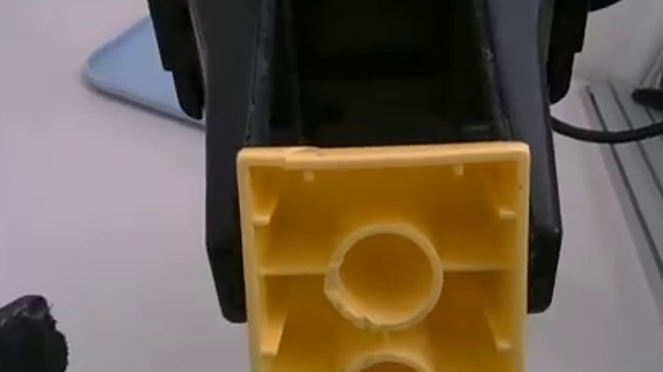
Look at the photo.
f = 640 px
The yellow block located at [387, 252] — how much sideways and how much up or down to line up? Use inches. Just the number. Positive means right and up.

0.1, 1.0

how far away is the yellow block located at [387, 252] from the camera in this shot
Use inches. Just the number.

2.9

